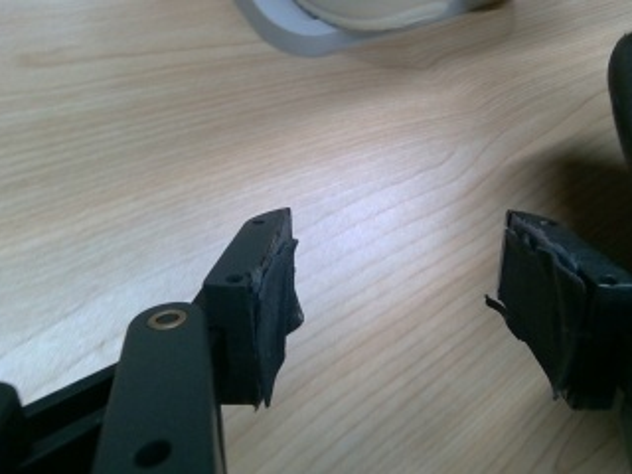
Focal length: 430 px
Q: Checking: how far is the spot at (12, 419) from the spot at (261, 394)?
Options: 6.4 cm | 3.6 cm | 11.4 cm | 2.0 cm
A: 3.6 cm
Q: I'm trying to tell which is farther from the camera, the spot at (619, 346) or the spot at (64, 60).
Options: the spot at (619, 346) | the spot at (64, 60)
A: the spot at (64, 60)
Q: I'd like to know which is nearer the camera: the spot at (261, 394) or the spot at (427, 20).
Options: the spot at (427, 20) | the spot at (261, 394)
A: the spot at (261, 394)
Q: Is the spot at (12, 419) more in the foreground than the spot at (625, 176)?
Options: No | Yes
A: Yes
